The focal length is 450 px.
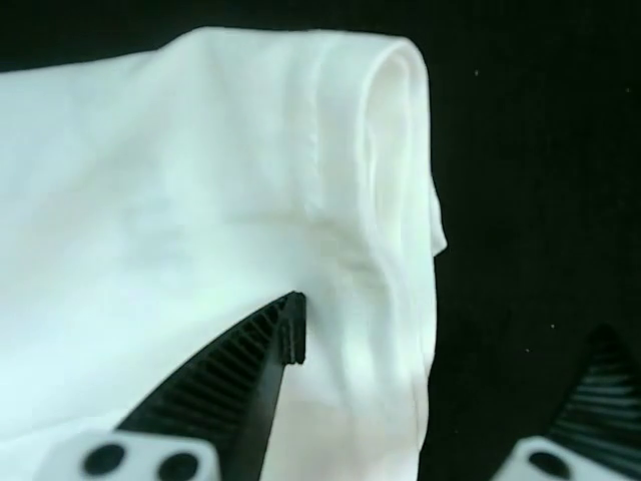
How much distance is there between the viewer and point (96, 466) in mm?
73

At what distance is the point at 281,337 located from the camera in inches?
4.56

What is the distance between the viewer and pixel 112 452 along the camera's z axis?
0.245ft

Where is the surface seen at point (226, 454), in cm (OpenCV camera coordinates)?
(-1.6, 4.0, 8.2)

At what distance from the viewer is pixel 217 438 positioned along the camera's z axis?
0.084 metres

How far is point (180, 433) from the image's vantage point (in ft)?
0.274

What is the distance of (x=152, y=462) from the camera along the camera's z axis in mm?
73

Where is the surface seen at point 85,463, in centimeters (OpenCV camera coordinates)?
(-3.7, 3.6, 7.2)

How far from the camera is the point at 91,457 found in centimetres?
7.3

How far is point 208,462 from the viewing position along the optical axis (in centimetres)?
7.4

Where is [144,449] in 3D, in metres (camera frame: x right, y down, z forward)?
(-0.028, 0.035, 0.075)

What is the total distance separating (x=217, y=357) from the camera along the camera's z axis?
0.101 m
